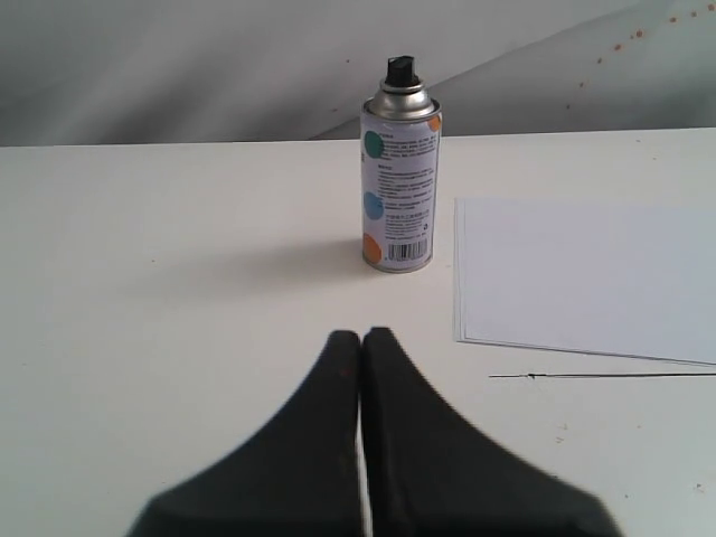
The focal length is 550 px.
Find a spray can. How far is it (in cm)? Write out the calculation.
Pixel: (402, 185)
Endpoints: (401, 56), (401, 272)
Size in pixels = 272 - 56 = 216 px
Real size ≈ 16.9 cm
Distance from the camera = focal length × real size / size in pixels = 550 × 16.9 / 216 = 43.0 cm
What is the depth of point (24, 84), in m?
0.75
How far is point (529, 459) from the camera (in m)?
0.31
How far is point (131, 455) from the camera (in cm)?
31.6
